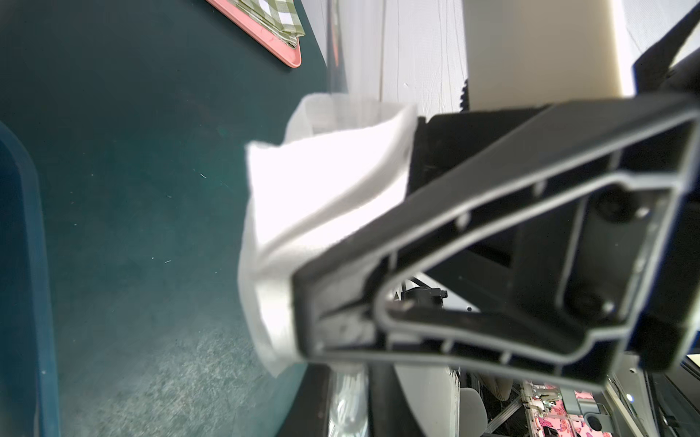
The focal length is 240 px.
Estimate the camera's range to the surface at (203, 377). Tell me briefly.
22.2 cm or so.

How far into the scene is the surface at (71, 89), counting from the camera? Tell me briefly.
It's 19.5 cm away.

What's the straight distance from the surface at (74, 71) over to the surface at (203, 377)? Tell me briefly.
Straight line: 26.6 cm.

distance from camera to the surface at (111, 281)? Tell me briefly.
Looks like 18.7 cm.

